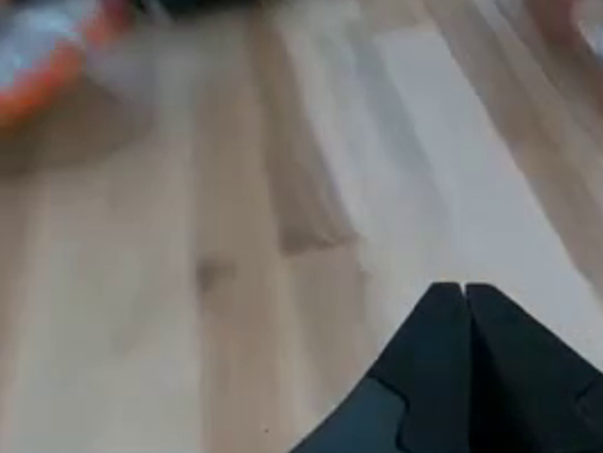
Between point (494,237) and point (326,153), which is nearer the lens? -> Point (494,237).
Work out which of point (385,258) and point (508,48) is closer to the camera. -> Point (385,258).
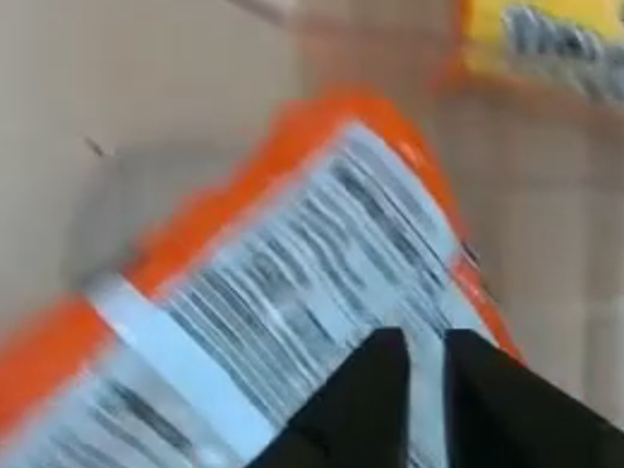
Between point (524,375) and point (548,133), which is nearer the lens? -> Point (524,375).
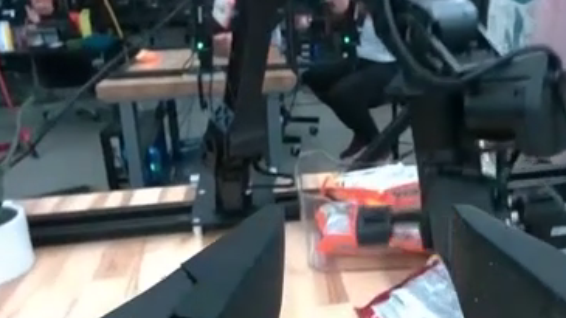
Between point (90,25) and point (441,245), which is nearer the lens? -> Point (441,245).
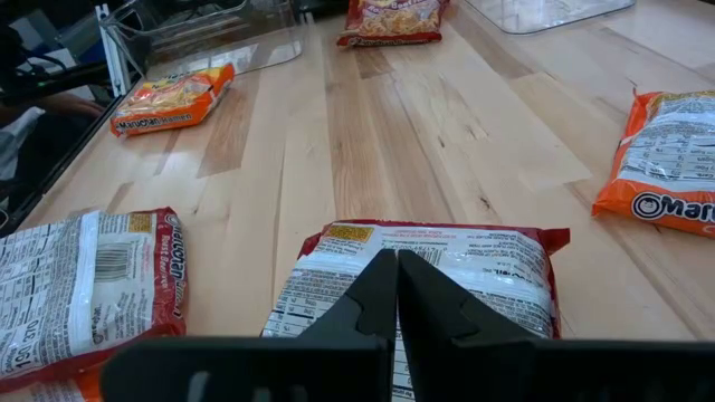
Between point (618,280) and point (282,159), which is nearer the lens? -> Point (618,280).
